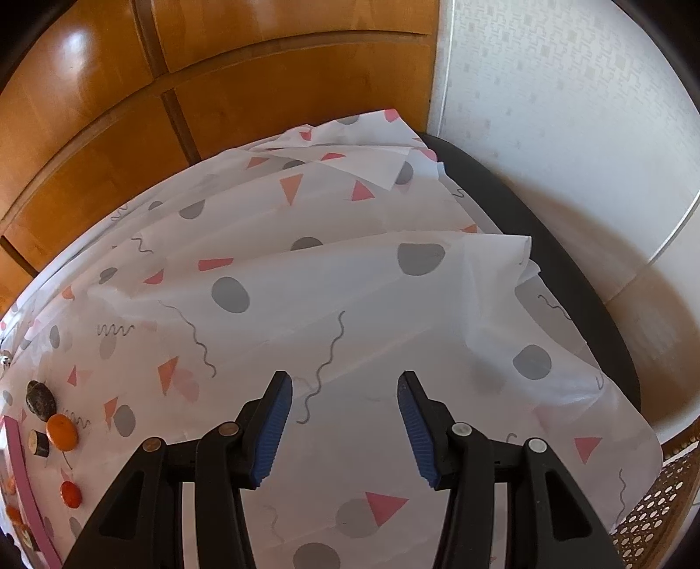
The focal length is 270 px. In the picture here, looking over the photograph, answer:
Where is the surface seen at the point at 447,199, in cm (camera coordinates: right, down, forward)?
(11.5, -11.8, 26.9)

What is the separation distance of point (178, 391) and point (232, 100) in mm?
339

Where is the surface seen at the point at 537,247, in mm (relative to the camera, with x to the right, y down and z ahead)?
(217, -65, 242)

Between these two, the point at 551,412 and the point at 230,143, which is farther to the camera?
the point at 230,143

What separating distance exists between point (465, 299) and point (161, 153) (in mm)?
392

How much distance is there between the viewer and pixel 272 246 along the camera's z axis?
0.797 feet

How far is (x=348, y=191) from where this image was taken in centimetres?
25.8

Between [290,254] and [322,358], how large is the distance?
7.6 centimetres

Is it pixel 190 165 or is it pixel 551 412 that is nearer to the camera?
pixel 551 412

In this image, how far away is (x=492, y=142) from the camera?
30.1 centimetres

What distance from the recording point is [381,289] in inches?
6.97

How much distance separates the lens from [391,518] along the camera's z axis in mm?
134

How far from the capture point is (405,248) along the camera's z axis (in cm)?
16.5

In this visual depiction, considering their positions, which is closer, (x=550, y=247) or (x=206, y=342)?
(x=206, y=342)

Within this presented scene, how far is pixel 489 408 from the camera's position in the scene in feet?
0.54

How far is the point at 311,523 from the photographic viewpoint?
0.13 m

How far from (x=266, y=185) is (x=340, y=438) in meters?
0.24

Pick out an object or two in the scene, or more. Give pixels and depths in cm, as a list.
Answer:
- bare tabletop (351, 284): 17.8 cm
